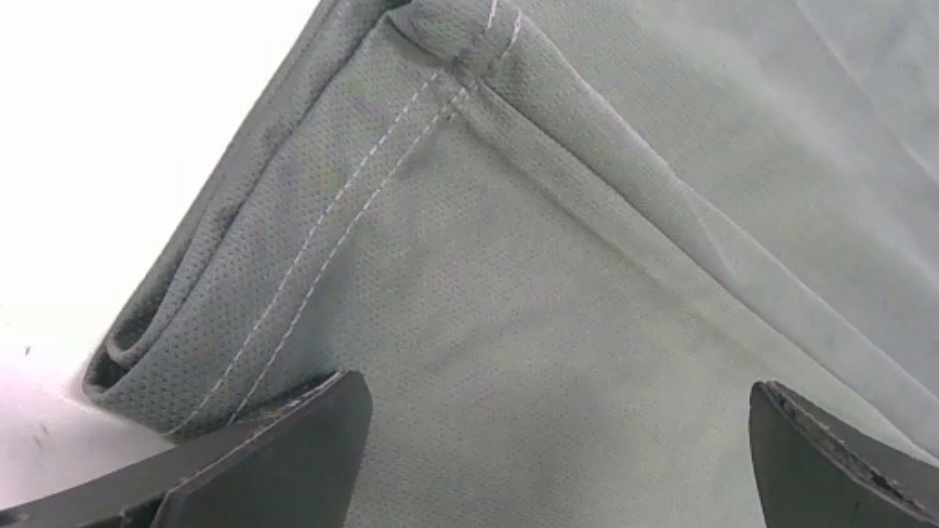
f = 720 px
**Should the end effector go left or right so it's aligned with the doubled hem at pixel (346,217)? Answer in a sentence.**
To bring the tool in line with the doubled hem at pixel (346,217), nudge it left.

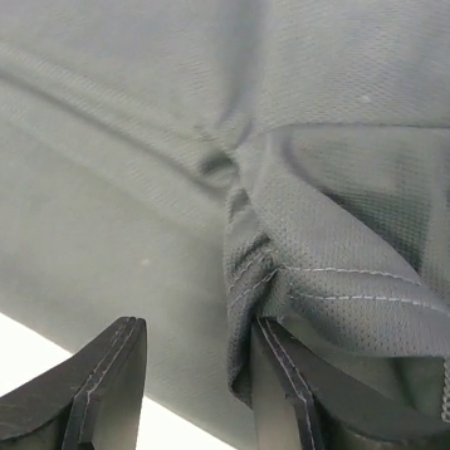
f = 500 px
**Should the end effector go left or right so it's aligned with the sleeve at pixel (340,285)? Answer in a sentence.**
To bring the tool in line with the sleeve at pixel (340,285), nudge it right.

